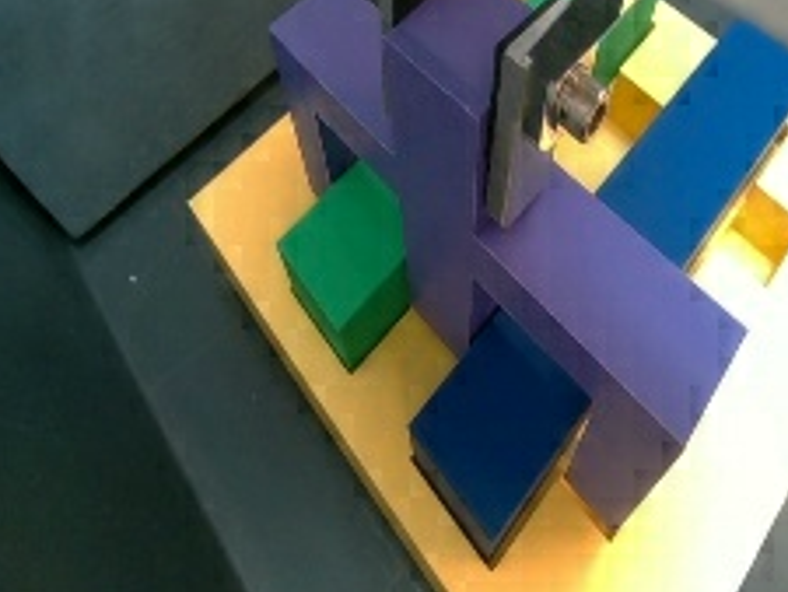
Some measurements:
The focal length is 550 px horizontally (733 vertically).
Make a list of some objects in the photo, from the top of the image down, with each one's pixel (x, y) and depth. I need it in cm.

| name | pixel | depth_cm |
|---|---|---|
| green block | [344, 260] | 19.7 |
| blue block | [488, 439] | 16.9 |

